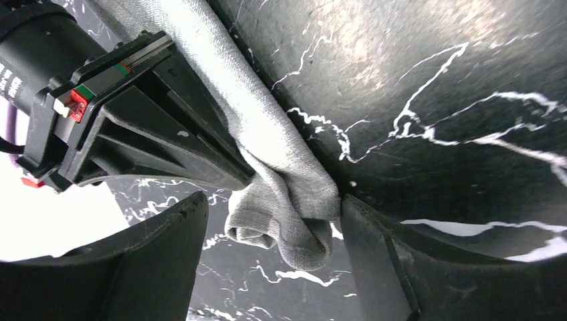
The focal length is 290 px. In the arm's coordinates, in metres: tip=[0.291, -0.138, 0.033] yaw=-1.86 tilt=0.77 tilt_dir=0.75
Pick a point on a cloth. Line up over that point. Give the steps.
Cloth: at (282, 210)
Going straight down, the gripper lands at: (276, 195)
Offset right in the picture ≈ 0.007 m
Offset up in the picture ≈ -0.004 m
Picture right, in the arm's axes = (cos(yaw), sin(yaw)) = (cos(-1.86), sin(-1.86)) = (-0.285, -0.958)
Picture up, in the arm's axes = (-sin(yaw), cos(yaw)) = (0.958, -0.285)
Move = offset right * picture right + offset up * picture up = 0.007 * (-0.285, -0.958) + (-0.004) * (0.958, -0.285) = (-0.006, -0.006) m
Target = tip + move = (0.291, -0.138) + (-0.006, -0.006) = (0.285, -0.144) m
Length of the move = sqrt((-0.006)^2 + (-0.006)^2) = 0.008 m
Already lined up (within 0.02 m)? 0.008 < 0.02, so yes
